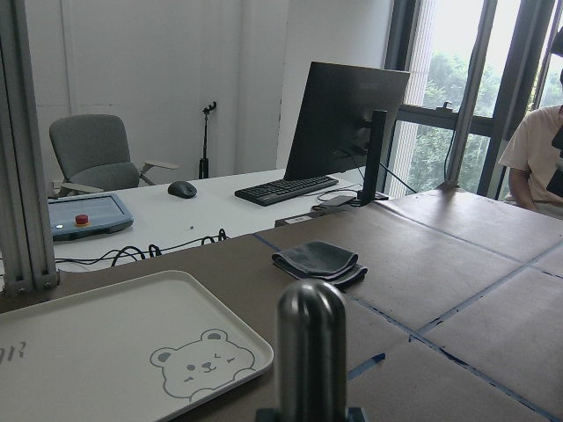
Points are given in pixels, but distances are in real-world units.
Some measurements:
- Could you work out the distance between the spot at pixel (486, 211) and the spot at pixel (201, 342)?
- 964 mm
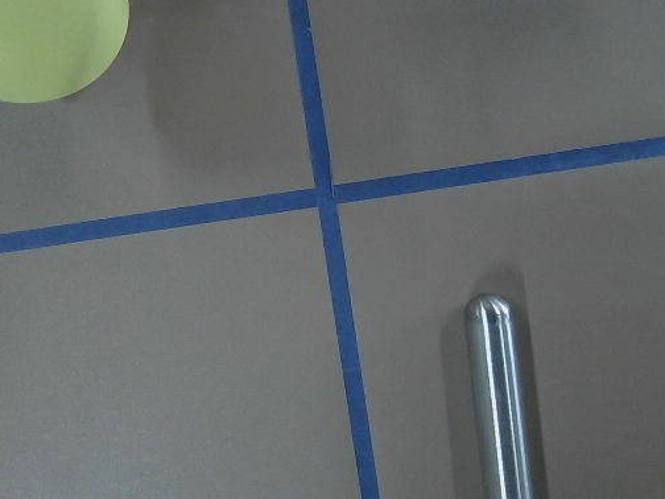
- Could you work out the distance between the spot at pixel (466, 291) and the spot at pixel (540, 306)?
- 40 mm
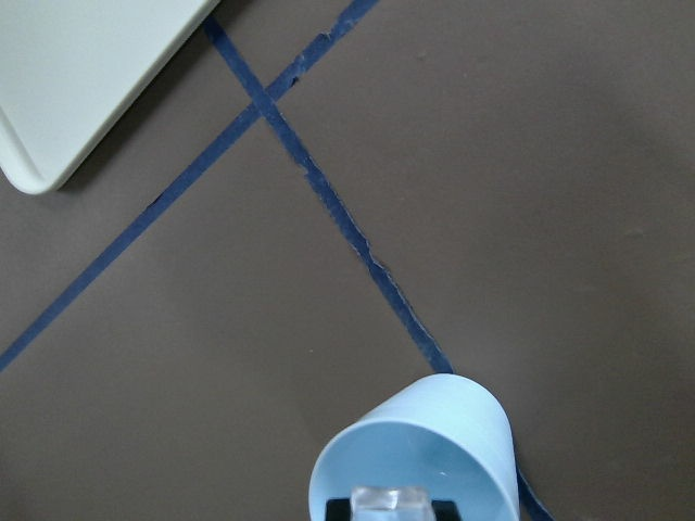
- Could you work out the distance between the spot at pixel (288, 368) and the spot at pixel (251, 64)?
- 170 mm
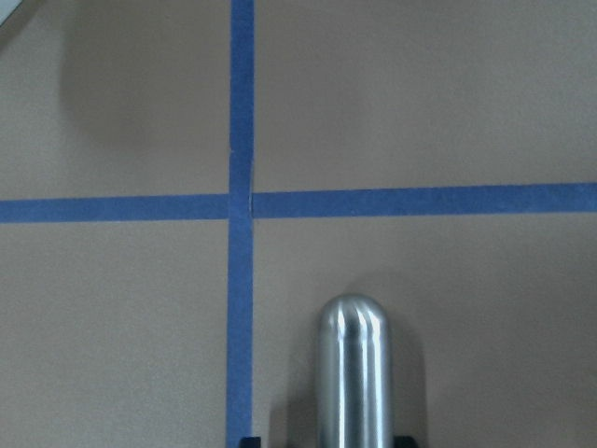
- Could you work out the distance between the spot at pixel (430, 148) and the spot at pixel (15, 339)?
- 181 mm
